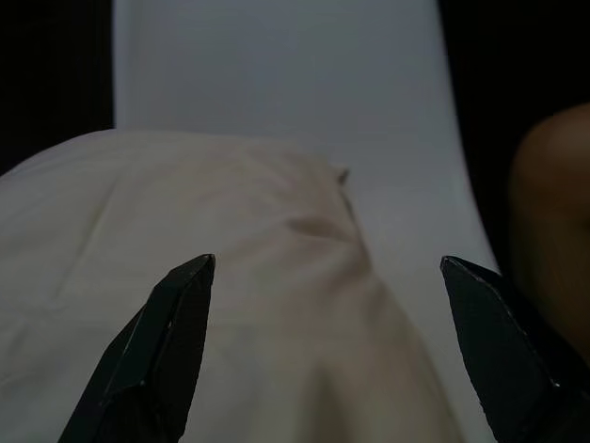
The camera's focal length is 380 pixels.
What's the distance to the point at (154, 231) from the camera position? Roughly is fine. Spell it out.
twenty-six centimetres
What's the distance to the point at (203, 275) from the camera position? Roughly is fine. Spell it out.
ten centimetres
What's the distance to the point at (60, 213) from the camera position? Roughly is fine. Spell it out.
twenty-seven centimetres
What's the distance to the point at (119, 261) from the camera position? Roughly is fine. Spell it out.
twenty-four centimetres
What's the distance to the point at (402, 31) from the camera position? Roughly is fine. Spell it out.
forty centimetres
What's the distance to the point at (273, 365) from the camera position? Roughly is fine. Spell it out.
nineteen centimetres
